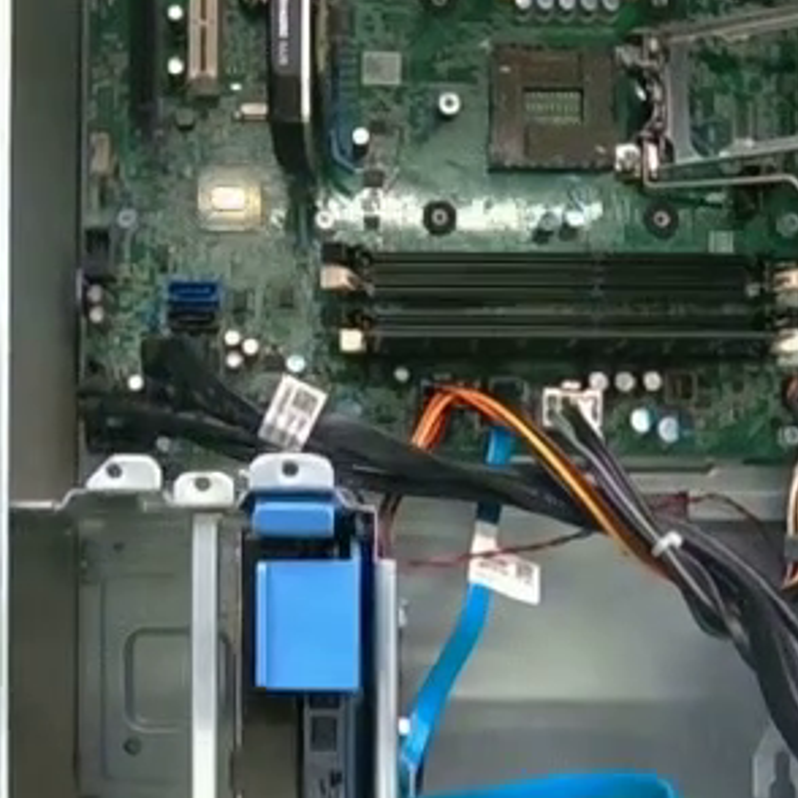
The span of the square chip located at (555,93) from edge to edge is 4.1cm.
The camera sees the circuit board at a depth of 36.2cm.
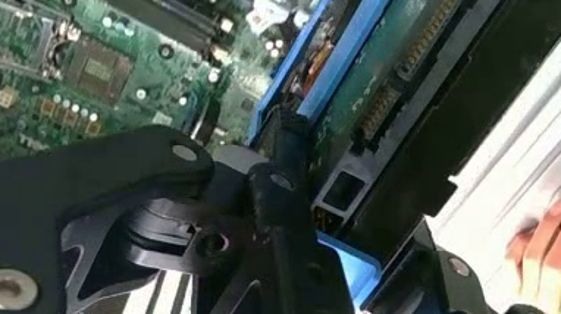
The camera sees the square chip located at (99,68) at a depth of 43.2cm.
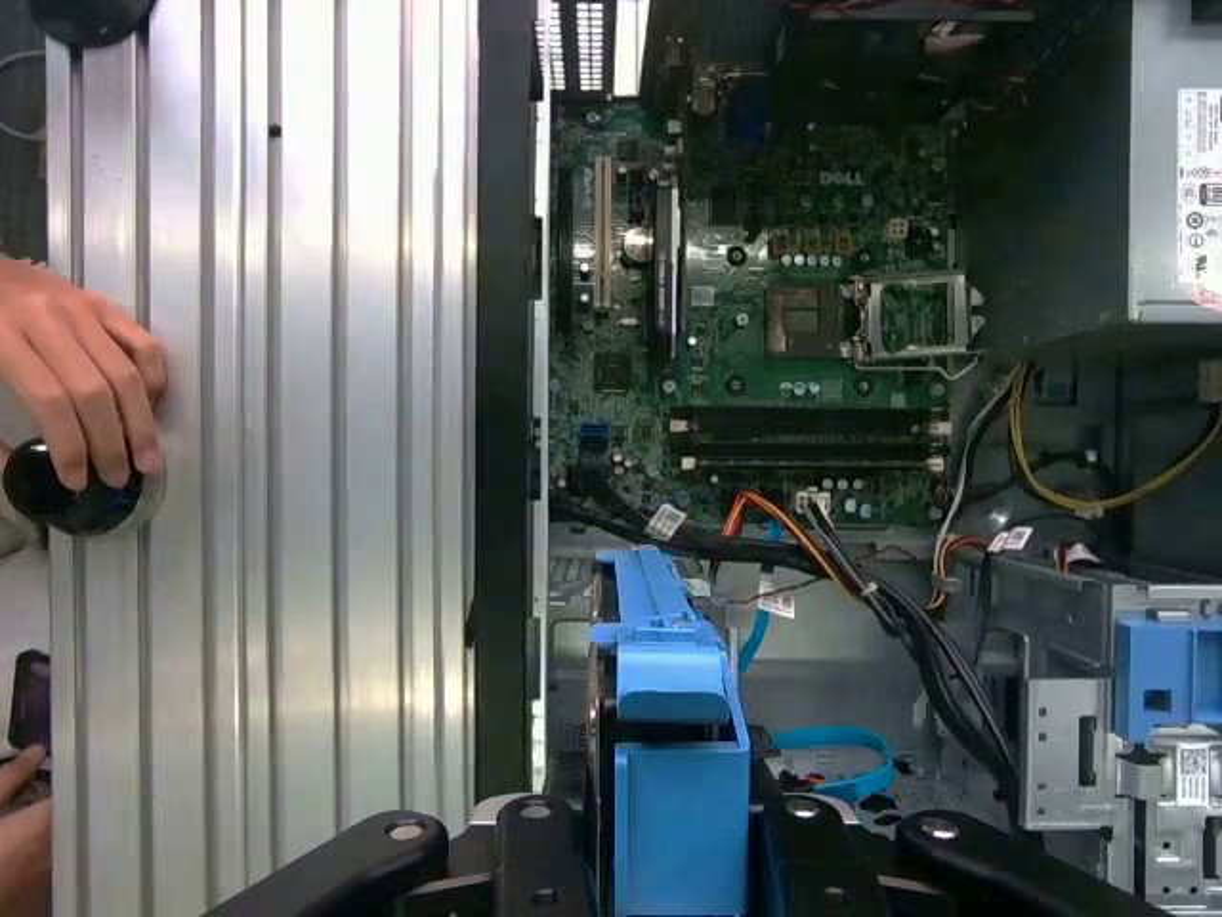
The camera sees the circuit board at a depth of 44.0cm.
